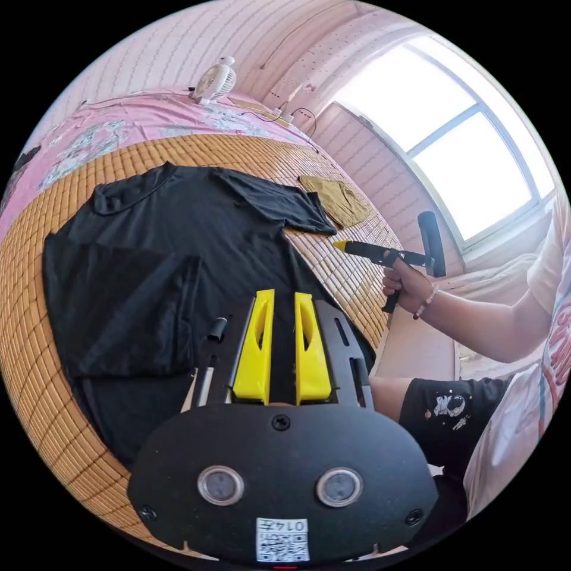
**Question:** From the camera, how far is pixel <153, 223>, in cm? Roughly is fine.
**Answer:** about 23 centimeters

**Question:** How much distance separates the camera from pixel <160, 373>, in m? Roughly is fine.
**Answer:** about 0.16 meters

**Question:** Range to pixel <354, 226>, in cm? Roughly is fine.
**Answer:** about 62 centimeters

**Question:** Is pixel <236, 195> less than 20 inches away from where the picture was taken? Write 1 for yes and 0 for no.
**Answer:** 1

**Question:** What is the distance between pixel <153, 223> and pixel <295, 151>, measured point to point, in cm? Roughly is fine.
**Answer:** about 77 centimeters

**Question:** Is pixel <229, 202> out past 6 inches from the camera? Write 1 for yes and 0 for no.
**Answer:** 1

